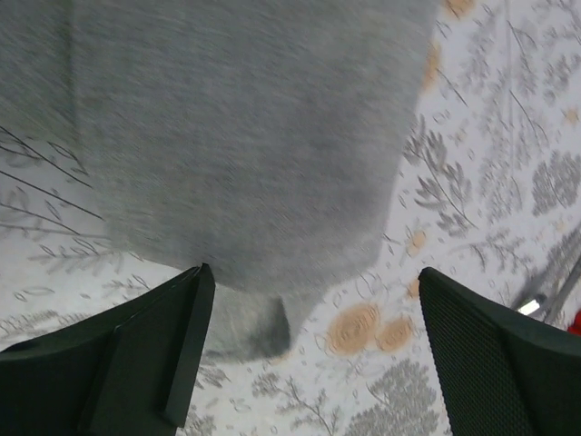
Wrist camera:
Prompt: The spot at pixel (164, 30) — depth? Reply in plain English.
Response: The spot at pixel (164, 30) sits 11.8 cm from the camera.

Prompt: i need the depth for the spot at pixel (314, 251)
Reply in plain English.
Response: The spot at pixel (314, 251) sits 16.2 cm from the camera.

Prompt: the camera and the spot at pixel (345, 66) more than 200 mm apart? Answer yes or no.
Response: No

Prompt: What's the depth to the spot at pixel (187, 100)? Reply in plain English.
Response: The estimated depth of the spot at pixel (187, 100) from the camera is 12.6 cm.

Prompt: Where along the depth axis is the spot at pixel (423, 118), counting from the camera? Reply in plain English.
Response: From the viewpoint of this photo, the spot at pixel (423, 118) is 20.7 cm away.

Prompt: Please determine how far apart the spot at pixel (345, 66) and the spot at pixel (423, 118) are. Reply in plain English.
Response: The Euclidean distance from the spot at pixel (345, 66) to the spot at pixel (423, 118) measures 8.8 cm.

